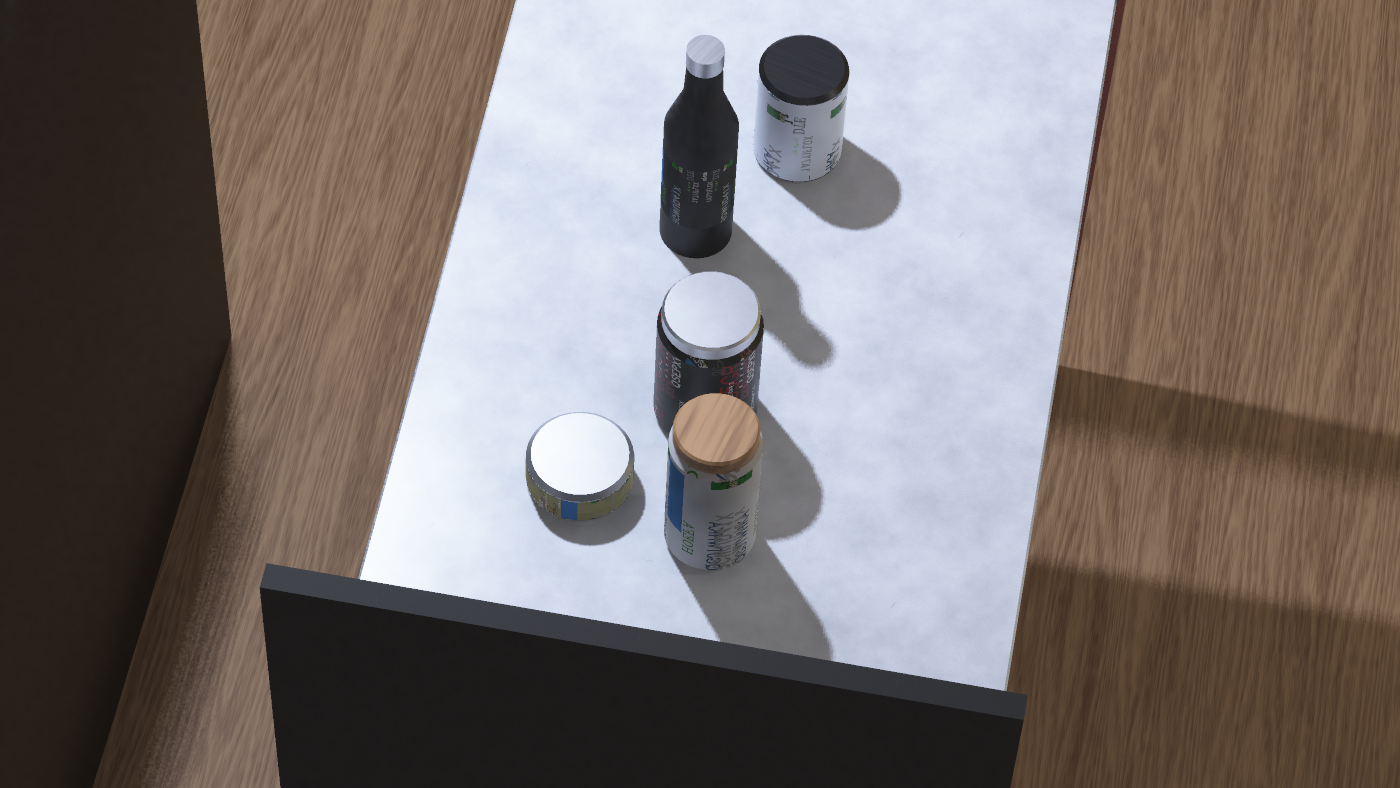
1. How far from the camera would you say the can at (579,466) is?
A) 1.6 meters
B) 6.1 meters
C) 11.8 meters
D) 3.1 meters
D
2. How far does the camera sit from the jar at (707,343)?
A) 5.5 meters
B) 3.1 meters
B
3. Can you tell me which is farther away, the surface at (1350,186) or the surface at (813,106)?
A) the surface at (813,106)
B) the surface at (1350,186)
B
